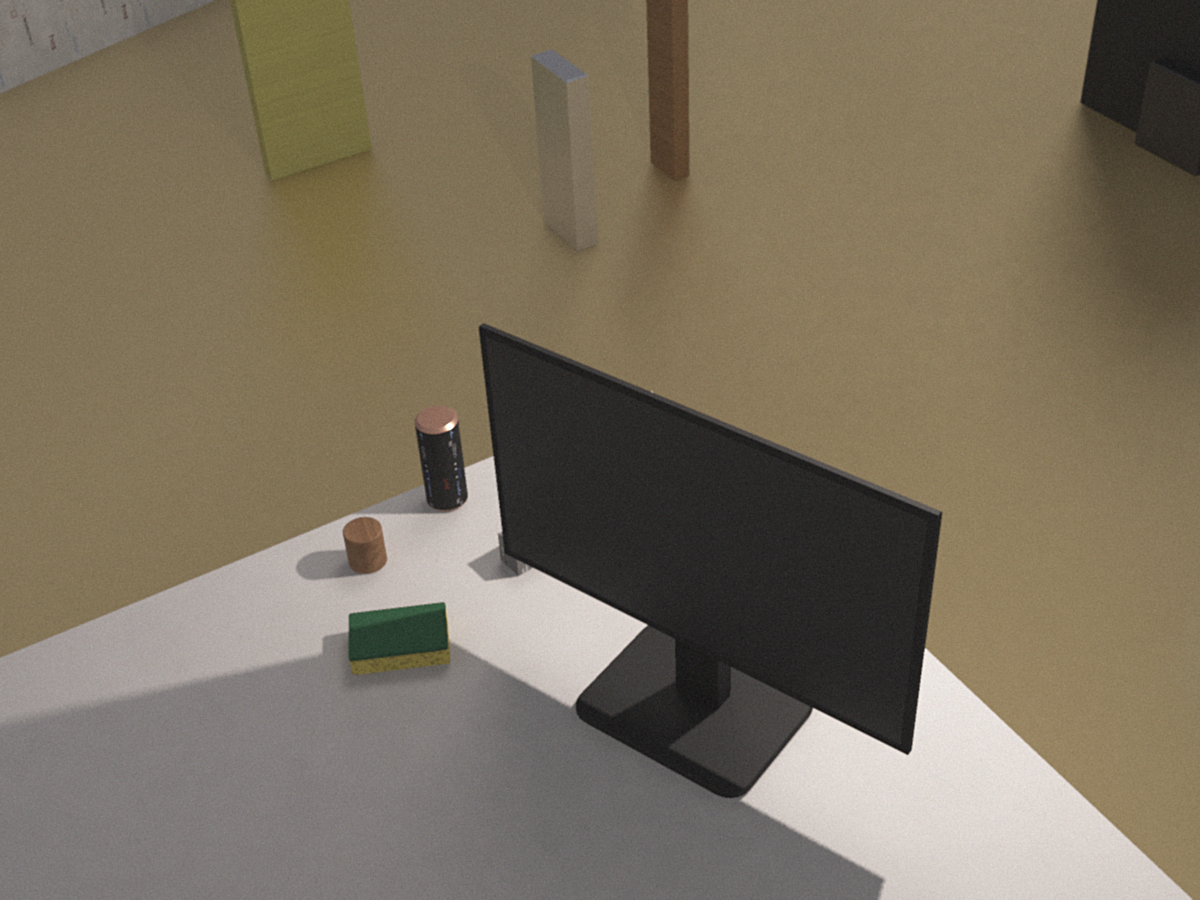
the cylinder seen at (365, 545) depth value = 1.85 m
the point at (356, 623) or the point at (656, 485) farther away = The point at (356, 623)
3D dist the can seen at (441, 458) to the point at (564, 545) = 0.29 m
